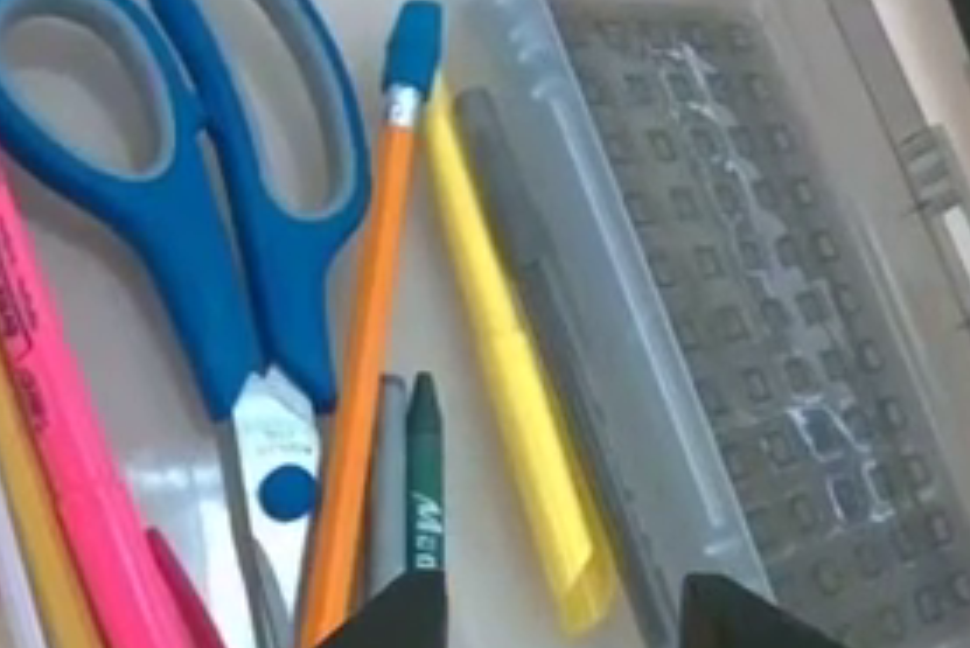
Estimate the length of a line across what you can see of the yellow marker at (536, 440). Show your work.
Physical size ≈ 11.3 cm
Edge pixels: (428, 112), (597, 621)
Size in pixels = √((597 - 428)² + (621 - 112)²) = 536 px
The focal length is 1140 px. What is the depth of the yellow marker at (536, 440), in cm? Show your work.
Distance from the camera = focal length · physical size / size in pixels = 1140 · 11.3 / 536 = 24.0 cm
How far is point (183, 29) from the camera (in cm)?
22.0
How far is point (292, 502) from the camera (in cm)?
20.5
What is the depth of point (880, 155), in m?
0.327
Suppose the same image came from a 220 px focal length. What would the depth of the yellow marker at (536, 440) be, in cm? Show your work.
Distance from the camera = focal length · physical size / size in pixels = 220 · 11.3 / 536 = 4.6 cm
